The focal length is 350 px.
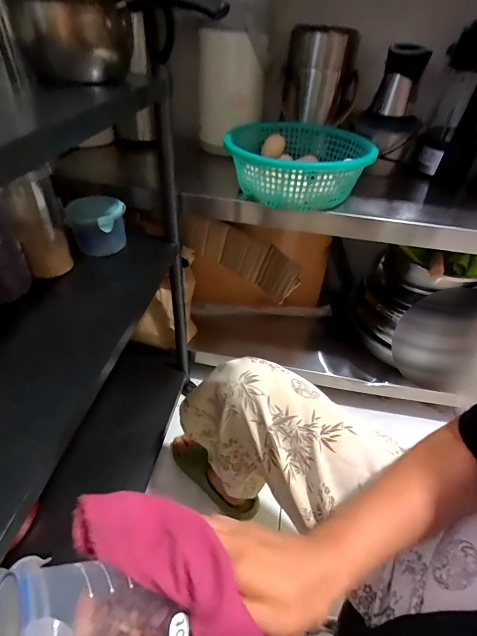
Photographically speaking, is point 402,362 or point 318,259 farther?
point 318,259

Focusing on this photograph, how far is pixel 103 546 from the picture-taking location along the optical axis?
26.7 centimetres

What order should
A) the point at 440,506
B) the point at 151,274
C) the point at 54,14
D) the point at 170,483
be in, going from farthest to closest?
the point at 170,483 → the point at 151,274 → the point at 54,14 → the point at 440,506

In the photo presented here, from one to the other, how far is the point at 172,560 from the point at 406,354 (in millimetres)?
800

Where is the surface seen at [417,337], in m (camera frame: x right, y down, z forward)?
(0.442, 0.049, 0.856)

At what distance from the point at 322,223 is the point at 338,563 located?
0.566 metres

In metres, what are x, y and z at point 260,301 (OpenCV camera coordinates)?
(0.068, -0.050, 1.051)

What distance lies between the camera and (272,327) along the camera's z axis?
111.7 centimetres

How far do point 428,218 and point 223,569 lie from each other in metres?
0.662

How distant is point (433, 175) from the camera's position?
843 millimetres

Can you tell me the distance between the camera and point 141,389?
0.844m

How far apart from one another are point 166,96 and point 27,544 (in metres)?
0.801

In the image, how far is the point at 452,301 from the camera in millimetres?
818

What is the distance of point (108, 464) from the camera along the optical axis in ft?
2.432

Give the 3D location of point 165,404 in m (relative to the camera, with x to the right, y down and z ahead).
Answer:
(-0.178, 0.210, 0.842)

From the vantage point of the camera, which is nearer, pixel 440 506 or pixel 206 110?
pixel 440 506

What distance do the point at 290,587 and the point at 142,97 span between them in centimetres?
64.4

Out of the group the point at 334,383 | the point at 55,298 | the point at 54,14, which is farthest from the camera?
the point at 334,383

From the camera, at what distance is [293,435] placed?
47.5cm

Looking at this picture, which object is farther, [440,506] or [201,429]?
[201,429]

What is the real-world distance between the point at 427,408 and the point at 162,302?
823mm

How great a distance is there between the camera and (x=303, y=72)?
30.39 inches

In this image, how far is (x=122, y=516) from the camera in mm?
289
